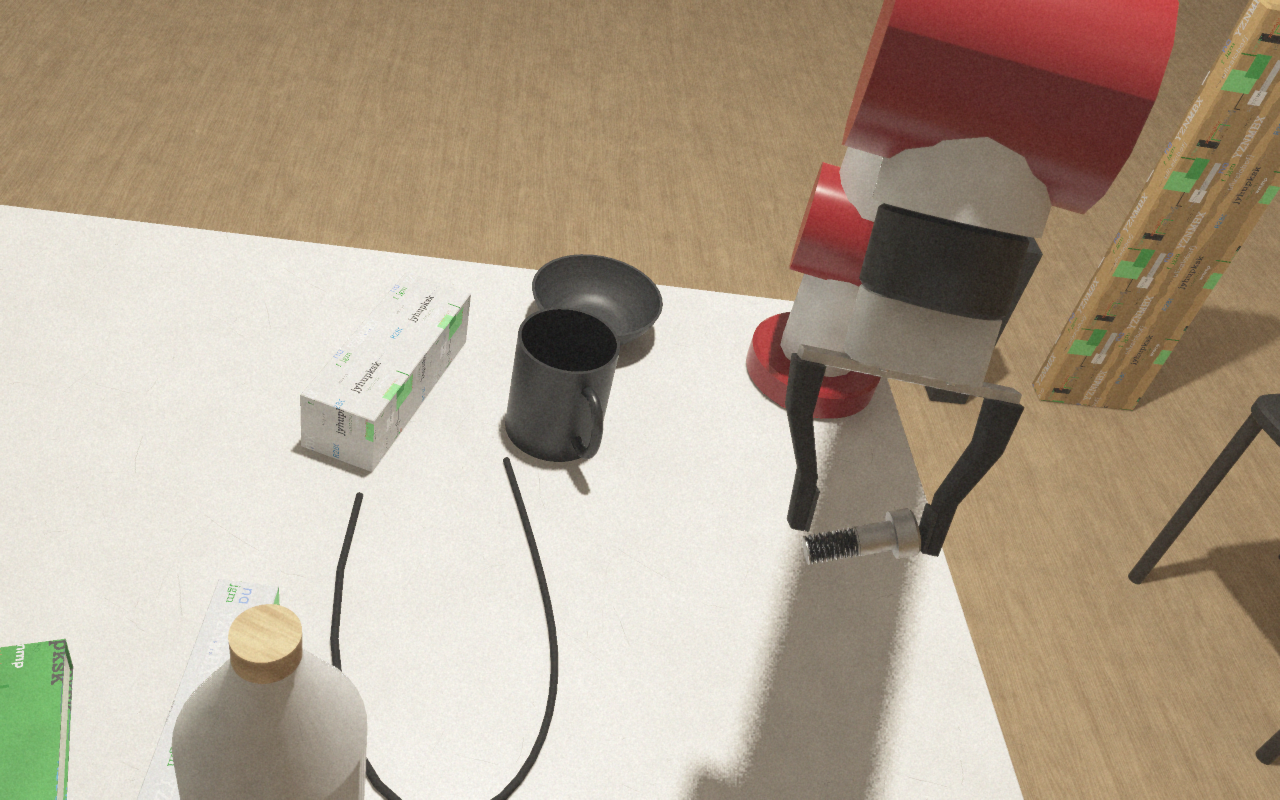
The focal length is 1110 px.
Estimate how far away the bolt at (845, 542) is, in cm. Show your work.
Actual span ≈ 5.8 cm
Edges: (804, 550), (918, 530)
Apparent span = sqrt((918 - 804)^2 + (550 - 530)^2) = 116 px
Depth = focal length * actual span / apparent span = 1110 * 5.8 / 116 = 55.5 cm
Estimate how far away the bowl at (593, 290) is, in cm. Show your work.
Actual span ≈ 13.4 cm
Edges: (540, 268), (657, 318)
Apparent span = sqrt((657 - 540)^2 + (318 - 268)^2) = 127 px
Depth = focal length * actual span / apparent span = 1110 * 13.4 / 127 = 117.1 cm
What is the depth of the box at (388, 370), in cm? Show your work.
Actual span ≈ 8.7 cm
Edges: (346, 341), (425, 397)
Apparent span = sqrt((425 - 346)^2 + (397 - 341)^2) = 97 px
Depth = focal length * actual span / apparent span = 1110 * 8.7 / 97 = 99.6 cm
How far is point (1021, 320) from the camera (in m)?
2.713
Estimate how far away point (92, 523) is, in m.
0.870
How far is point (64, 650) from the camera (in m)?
0.749
